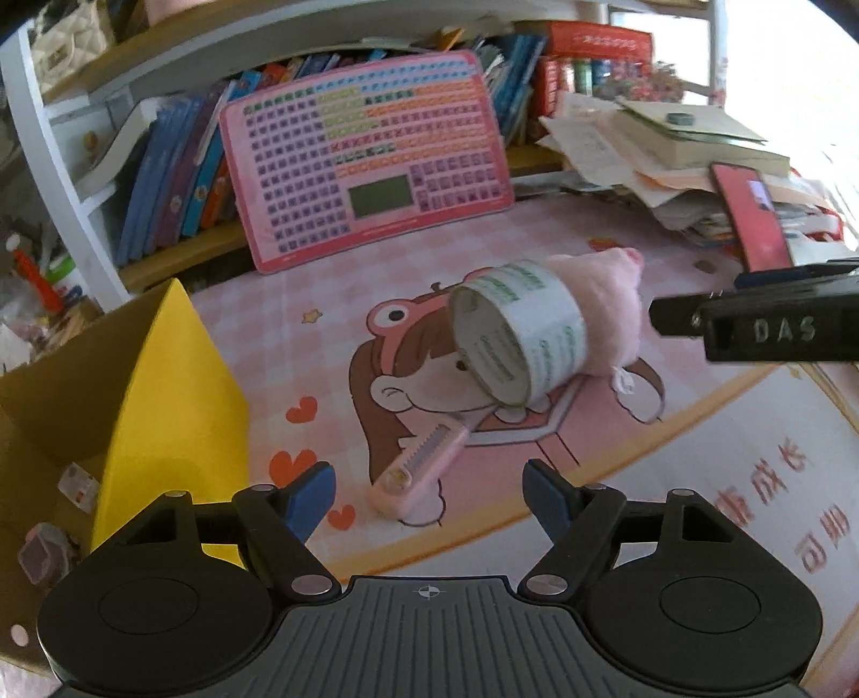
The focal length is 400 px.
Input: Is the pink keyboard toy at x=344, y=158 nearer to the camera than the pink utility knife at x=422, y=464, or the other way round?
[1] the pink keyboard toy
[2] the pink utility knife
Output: 2
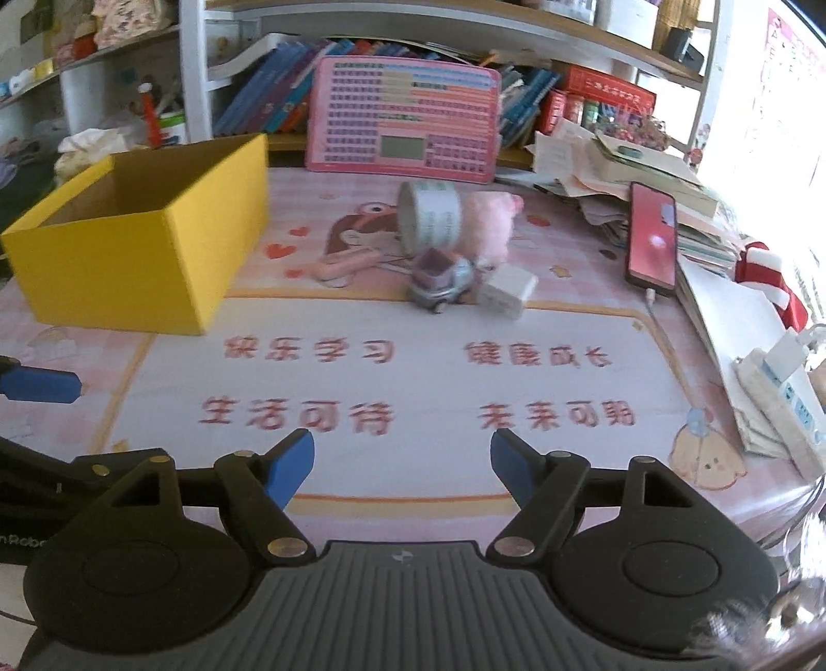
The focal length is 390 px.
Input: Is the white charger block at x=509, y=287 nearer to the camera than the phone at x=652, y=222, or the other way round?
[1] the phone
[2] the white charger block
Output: 2
